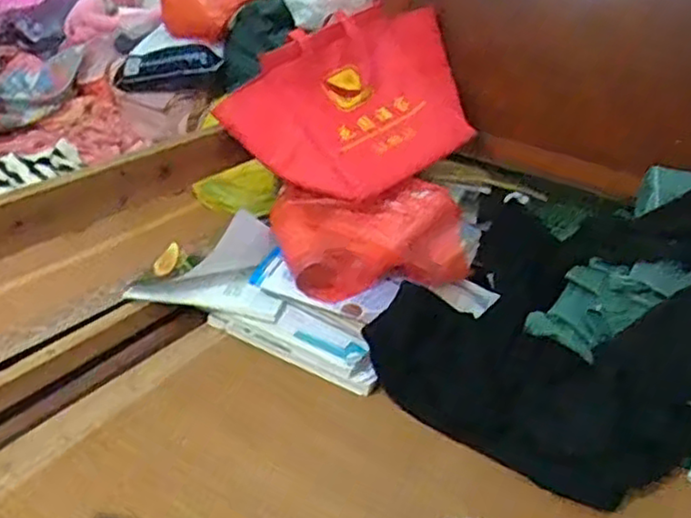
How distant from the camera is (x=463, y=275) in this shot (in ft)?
3.614

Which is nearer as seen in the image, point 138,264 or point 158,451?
point 158,451

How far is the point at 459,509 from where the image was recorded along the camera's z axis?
32.12 inches

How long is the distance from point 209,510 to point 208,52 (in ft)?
2.887

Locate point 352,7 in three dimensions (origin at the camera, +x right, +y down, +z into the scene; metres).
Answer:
(0.012, -0.429, 1.199)

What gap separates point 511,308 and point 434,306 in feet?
0.436

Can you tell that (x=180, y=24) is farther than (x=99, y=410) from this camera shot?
Yes

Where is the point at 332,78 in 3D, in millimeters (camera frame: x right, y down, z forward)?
(-21, -287, 1115)

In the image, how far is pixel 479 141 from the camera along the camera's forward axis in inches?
46.47

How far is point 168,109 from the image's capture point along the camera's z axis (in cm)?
143.4

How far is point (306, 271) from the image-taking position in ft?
3.344

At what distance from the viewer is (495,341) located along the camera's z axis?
39.79 inches

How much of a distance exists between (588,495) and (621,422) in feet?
0.341

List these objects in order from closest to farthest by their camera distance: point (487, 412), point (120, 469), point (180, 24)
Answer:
point (120, 469) → point (487, 412) → point (180, 24)

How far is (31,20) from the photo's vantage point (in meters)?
1.667

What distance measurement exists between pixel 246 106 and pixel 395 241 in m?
0.312

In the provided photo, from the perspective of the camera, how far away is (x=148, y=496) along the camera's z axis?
31.87 inches

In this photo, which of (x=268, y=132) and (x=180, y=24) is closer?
(x=268, y=132)

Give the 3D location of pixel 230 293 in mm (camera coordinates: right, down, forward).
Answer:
(-175, 52, 1066)

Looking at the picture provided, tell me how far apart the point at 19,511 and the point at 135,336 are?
32.0cm

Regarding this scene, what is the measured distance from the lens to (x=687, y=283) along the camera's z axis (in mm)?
941

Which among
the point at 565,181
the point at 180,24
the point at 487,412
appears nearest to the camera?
the point at 487,412

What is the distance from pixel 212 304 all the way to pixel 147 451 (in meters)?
0.266
